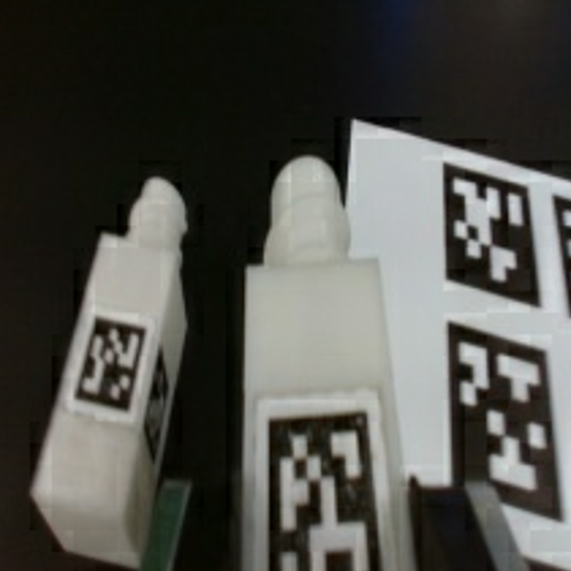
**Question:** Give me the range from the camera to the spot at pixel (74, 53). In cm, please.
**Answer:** 26.0 cm

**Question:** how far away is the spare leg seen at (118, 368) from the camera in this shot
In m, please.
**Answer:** 0.156 m

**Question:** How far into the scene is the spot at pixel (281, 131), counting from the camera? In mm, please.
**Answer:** 247 mm

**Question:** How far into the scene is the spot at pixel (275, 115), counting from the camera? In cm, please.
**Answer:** 25.2 cm

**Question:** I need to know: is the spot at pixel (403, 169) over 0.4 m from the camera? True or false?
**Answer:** false

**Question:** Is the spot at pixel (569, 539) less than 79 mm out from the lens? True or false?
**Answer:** false

